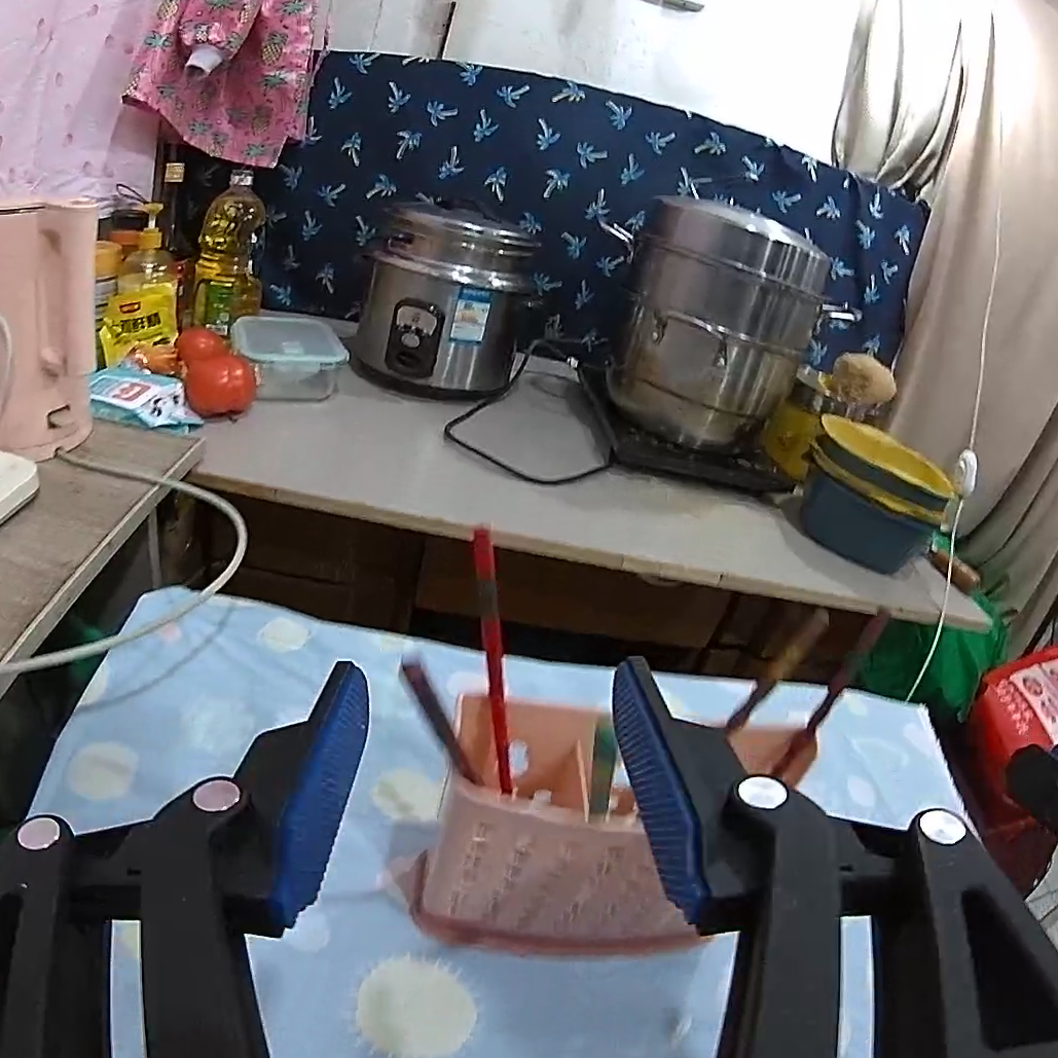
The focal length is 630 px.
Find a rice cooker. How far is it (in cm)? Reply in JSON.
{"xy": [445, 303], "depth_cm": 80.9}
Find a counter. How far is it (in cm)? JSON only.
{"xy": [382, 476], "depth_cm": 66.8}
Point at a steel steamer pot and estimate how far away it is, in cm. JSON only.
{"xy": [722, 332], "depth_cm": 72.7}
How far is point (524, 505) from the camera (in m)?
0.681
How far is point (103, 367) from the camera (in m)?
0.684
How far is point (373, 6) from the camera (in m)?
0.901
